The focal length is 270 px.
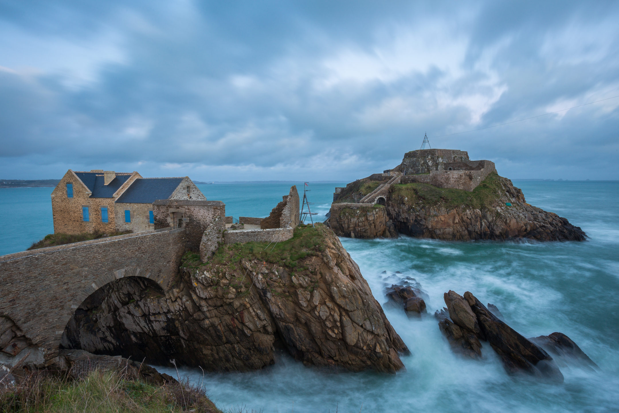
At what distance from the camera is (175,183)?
67.3ft

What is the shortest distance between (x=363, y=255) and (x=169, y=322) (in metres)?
20.0

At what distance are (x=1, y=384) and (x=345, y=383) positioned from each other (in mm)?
10954

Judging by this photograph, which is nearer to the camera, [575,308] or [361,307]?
[361,307]

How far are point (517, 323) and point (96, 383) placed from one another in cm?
2028

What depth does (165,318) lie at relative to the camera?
12836mm

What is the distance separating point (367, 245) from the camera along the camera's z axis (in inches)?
1253

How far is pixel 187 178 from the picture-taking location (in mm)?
20625

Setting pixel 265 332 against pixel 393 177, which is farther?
pixel 393 177

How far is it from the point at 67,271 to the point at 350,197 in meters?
38.8

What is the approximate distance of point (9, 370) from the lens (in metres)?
8.66

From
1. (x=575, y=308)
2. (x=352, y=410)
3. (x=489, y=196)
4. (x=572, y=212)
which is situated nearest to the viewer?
(x=352, y=410)

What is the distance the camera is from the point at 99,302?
14562 mm

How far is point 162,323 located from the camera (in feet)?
42.3

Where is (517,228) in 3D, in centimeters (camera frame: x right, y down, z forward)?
(2560, 270, 3325)

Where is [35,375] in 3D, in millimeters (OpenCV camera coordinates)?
(-7417, 4574, 7289)

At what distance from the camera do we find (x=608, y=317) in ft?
55.8

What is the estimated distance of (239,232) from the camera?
1431 cm

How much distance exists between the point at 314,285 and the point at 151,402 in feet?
25.7

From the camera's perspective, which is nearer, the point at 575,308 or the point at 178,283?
the point at 178,283

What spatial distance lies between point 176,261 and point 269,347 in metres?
6.43

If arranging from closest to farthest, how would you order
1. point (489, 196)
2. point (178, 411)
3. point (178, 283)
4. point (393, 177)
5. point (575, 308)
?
point (178, 411), point (178, 283), point (575, 308), point (489, 196), point (393, 177)

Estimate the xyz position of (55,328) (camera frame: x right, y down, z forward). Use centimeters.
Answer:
(-929, 448, 988)
